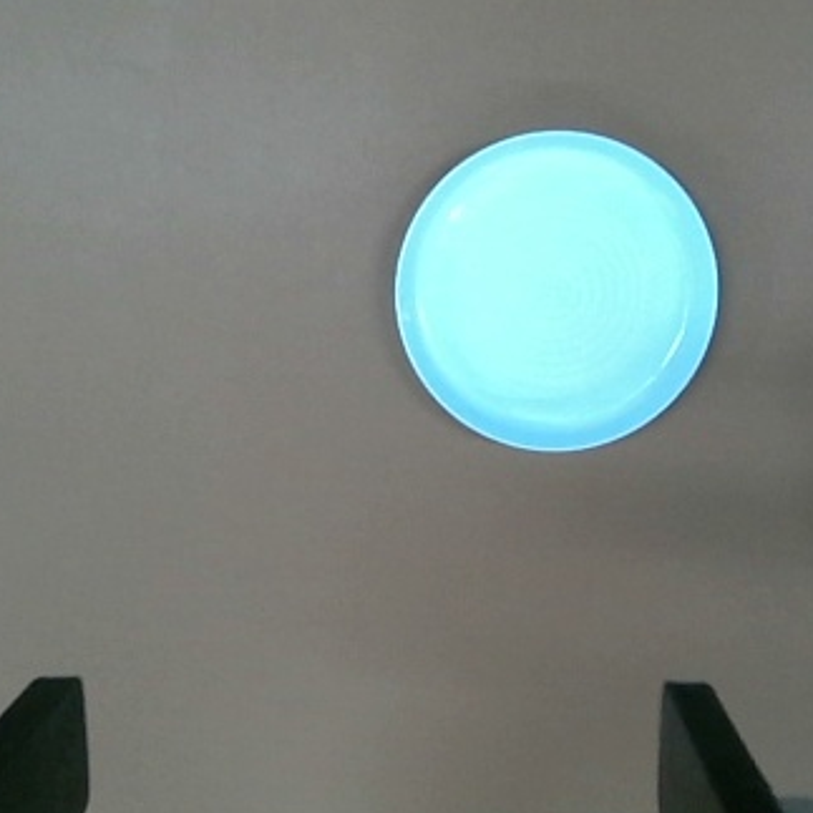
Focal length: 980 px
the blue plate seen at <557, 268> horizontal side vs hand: right
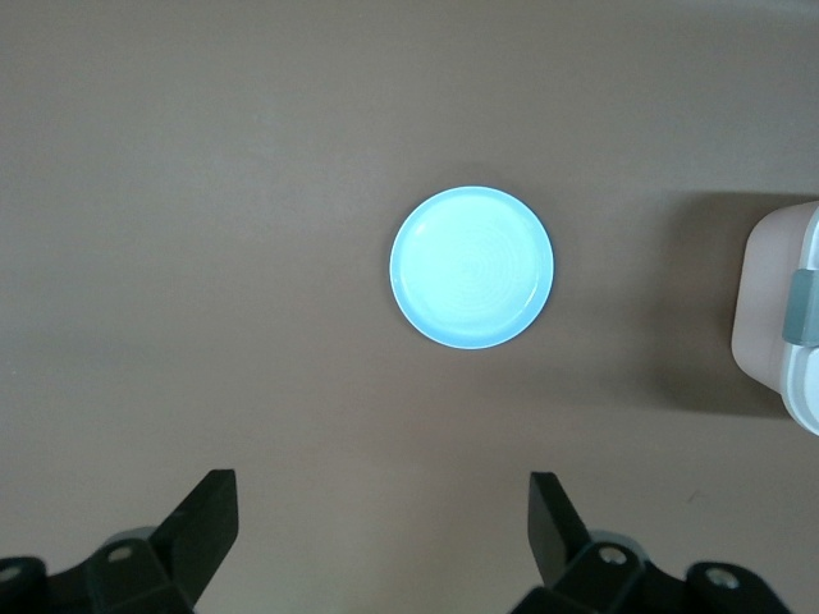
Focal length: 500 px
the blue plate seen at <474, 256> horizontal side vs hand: right
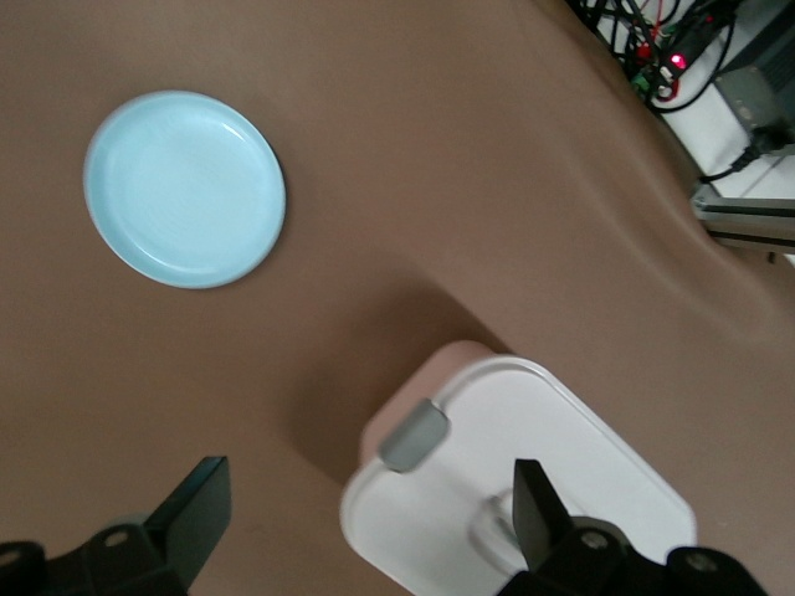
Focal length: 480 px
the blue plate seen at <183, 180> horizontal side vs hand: left
